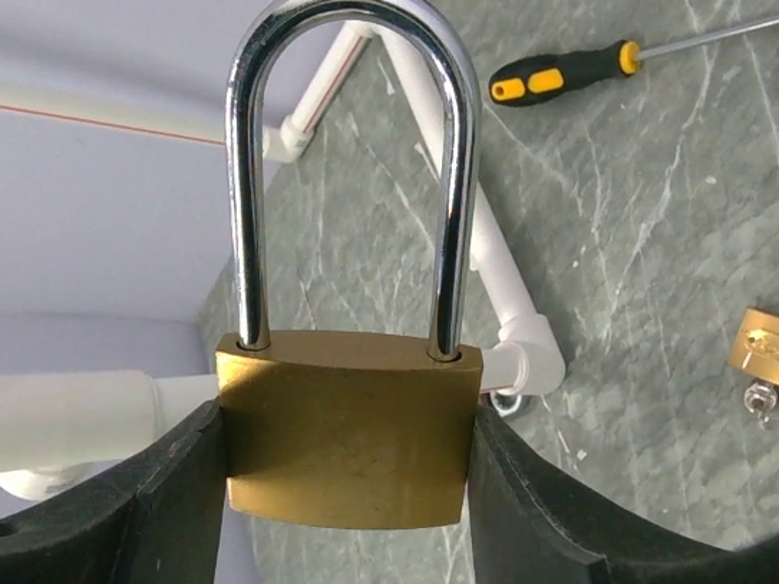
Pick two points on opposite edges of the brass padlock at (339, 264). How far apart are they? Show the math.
Actual size ≈ 4.6 cm
Opposite edges: (235, 264), (465, 264)
Size in the image = 465 - 235 = 230 px
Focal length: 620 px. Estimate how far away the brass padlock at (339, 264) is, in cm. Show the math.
Depth = focal length × actual size / size in the image = 620 × 4.6 / 230 = 12.4 cm
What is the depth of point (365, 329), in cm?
58.7
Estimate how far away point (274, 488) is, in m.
0.144
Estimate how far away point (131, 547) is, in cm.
8.2
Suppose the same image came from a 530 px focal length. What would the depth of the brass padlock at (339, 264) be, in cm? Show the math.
Depth = focal length × actual size / size in the image = 530 × 4.6 / 230 = 10.6 cm
